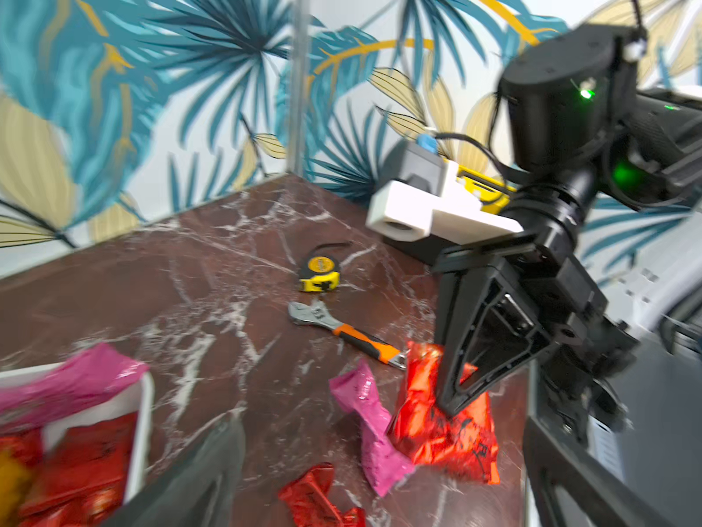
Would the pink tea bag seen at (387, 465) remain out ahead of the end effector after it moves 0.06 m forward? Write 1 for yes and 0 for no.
1
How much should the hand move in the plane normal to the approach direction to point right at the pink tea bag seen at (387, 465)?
0.006 m right, 0.230 m down
